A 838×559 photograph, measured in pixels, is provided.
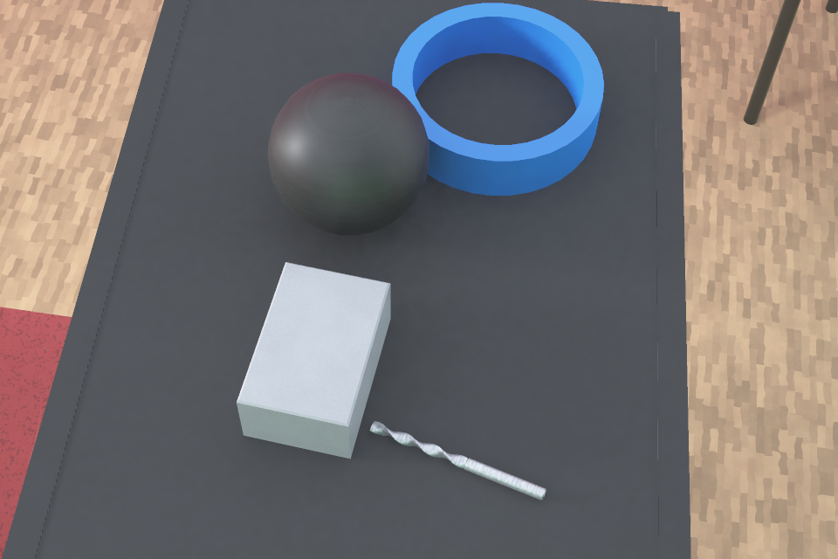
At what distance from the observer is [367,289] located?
1.644ft

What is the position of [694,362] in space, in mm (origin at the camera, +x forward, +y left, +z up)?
(2248, -481, -146)

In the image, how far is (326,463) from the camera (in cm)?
49.1

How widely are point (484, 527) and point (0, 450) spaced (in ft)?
2.519

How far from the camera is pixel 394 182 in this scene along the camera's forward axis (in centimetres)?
50.8

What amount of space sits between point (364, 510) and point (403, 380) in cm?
5.7

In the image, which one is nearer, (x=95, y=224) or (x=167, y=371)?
(x=167, y=371)

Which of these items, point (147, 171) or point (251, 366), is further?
point (147, 171)

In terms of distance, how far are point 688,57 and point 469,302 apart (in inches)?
87.89

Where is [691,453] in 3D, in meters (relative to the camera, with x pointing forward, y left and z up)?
(2.151, -0.456, -0.291)

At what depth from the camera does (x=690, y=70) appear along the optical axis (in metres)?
2.629

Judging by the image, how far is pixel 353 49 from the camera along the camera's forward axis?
2.000 feet

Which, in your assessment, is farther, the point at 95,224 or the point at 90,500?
the point at 95,224

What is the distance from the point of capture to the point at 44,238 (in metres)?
2.371

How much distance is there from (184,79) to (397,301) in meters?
0.157

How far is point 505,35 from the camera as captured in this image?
23.59 inches

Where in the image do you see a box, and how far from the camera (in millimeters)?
(315, 360), 483 millimeters

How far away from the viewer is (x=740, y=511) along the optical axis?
2.095 metres
